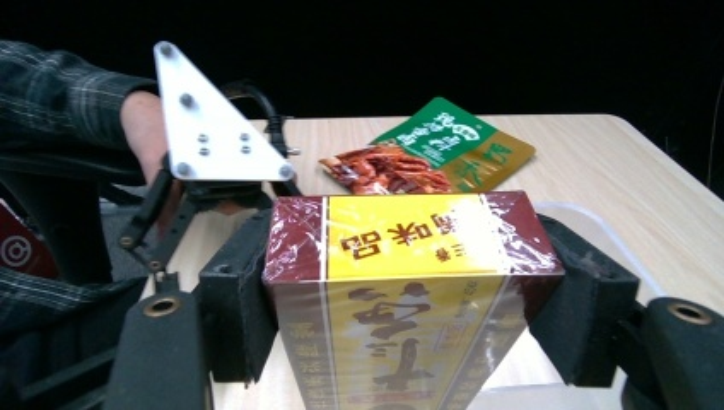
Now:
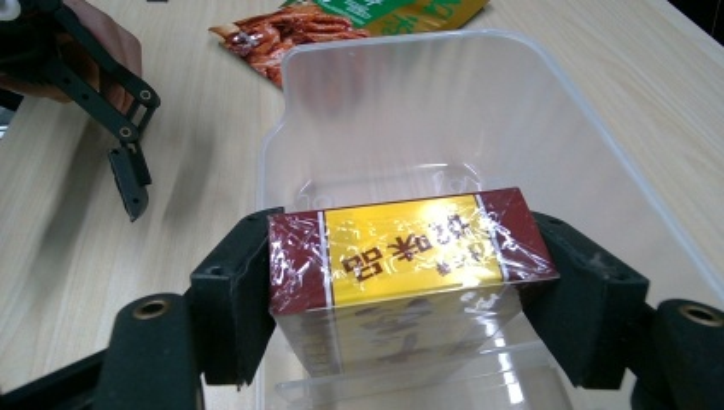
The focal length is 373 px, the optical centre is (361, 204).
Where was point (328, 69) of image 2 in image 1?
hidden
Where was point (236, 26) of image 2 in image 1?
[338, 159]
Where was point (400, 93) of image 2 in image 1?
hidden
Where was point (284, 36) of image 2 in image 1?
[378, 172]
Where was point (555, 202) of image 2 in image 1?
hidden
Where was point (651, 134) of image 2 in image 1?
[679, 274]
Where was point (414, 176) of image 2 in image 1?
hidden
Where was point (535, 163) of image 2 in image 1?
hidden
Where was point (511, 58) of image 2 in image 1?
[578, 223]
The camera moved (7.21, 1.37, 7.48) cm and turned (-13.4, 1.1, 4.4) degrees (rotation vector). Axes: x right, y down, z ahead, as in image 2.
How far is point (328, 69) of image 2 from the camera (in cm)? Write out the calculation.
Match in image 1: hidden, so can't triangulate
Estimated depth: about 18.7 cm
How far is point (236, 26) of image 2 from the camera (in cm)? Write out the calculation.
Match in image 1: (338, 159)
Lens distortion: small
Without the rotation = (338, 159) rotated by (13.4, -1.1, -4.4) degrees = (322, 68)
Shift in x = 322 - 236 = 86 px
Pixels from centre = 322 - 361 = -39 px
Depth = (focal length * move right - pixels from centre * move ahead) / shift = (373 * 7.21 - (-39) * 7.48) / 86 = (2689.33 - (-291.72)) / 86 = 2981.05 / 86 = 34.7 cm
